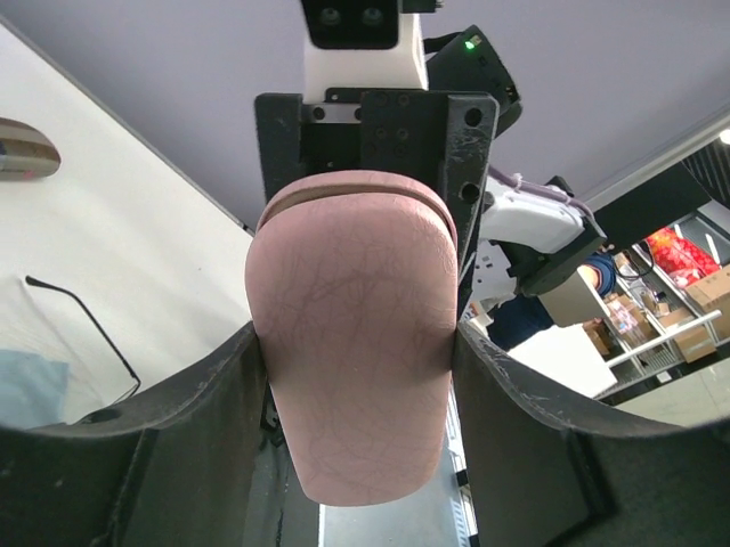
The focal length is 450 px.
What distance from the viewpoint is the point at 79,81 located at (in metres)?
0.648

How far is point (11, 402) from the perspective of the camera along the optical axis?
13.33 inches

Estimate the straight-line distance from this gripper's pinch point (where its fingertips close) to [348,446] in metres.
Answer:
0.040

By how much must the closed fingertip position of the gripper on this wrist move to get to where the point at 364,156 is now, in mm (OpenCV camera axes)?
(0, -75, 63)

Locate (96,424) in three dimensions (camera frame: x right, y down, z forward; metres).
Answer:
(-0.041, 0.022, 0.066)

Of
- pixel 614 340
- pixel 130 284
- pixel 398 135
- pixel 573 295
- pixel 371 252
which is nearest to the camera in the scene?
pixel 371 252

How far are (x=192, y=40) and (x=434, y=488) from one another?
81.7 centimetres

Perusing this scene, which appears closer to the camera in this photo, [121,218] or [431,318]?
[431,318]

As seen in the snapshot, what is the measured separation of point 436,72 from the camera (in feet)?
0.873

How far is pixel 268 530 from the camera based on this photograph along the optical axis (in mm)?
460

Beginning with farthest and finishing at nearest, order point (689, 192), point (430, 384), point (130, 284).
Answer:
1. point (689, 192)
2. point (130, 284)
3. point (430, 384)

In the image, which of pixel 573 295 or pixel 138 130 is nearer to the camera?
pixel 138 130

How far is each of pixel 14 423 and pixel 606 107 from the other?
86.0 centimetres

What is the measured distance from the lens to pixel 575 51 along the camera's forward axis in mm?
670

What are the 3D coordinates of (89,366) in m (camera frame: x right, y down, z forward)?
(-0.256, 0.082, 0.405)

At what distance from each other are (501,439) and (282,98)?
0.168 m

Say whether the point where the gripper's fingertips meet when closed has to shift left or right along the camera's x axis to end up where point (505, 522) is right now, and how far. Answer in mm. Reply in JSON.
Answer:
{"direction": "right", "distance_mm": 31}

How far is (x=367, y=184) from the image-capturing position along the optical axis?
0.121 metres

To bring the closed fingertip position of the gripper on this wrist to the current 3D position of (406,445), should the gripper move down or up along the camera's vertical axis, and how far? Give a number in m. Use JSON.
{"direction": "down", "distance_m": 0.040}

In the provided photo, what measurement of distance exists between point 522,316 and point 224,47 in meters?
1.273

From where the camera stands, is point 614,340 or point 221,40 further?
point 614,340

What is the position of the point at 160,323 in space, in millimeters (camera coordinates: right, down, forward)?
(-235, 52, 498)

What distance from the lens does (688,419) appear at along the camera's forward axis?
10.549ft

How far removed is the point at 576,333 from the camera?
3186mm

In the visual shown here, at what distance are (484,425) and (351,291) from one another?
0.158 ft

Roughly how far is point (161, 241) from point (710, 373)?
3.806 metres

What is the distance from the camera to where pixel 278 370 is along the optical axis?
5.30 inches
